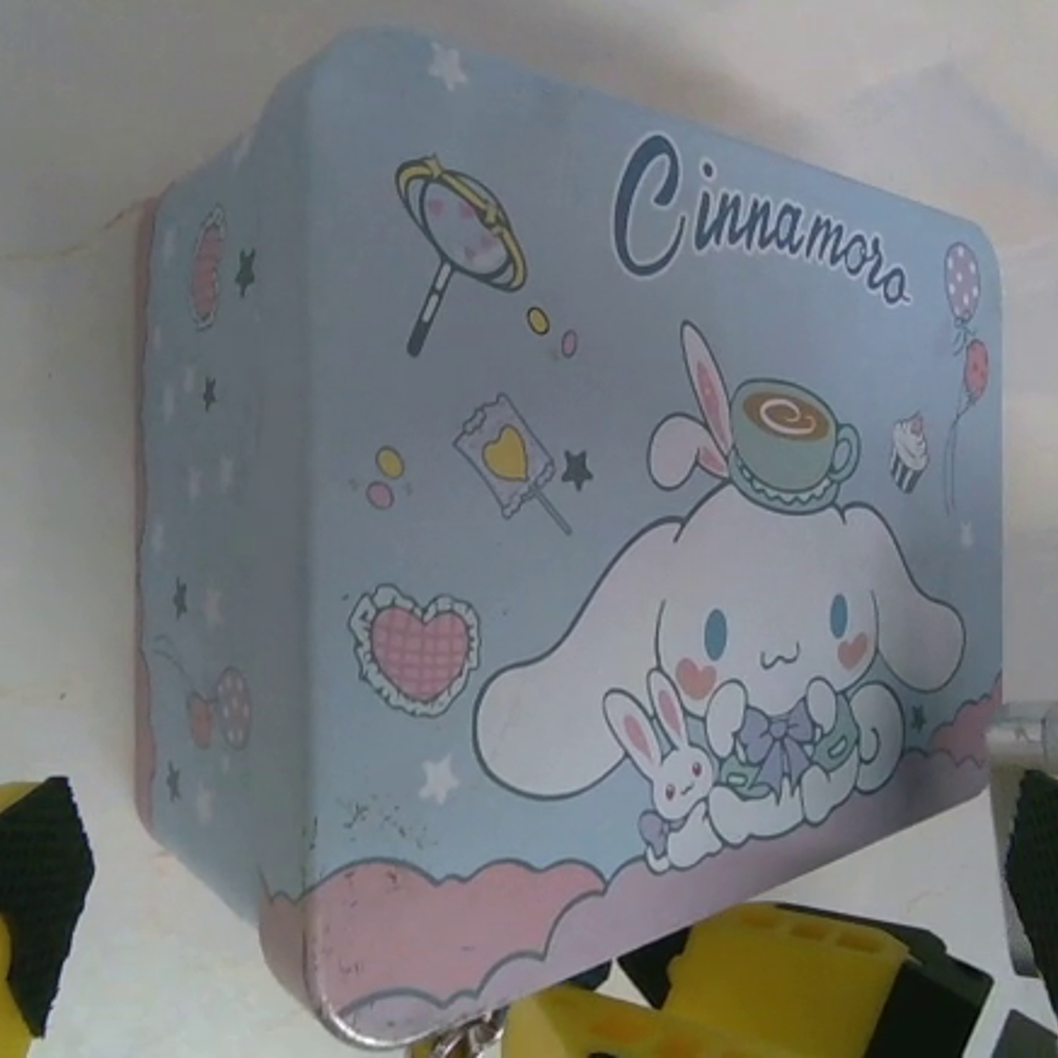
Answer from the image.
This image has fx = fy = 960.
(1) depth from camera for the tin at [550, 502]
Use centimeters. Answer in a sentence.
Solution: The depth is 13.2 cm.
(2) For a two-finger grasp, how wide is the tin at [550, 502], in centimeters? Answer in a sentence.
Solution: I'd put it at 17.6 cm.
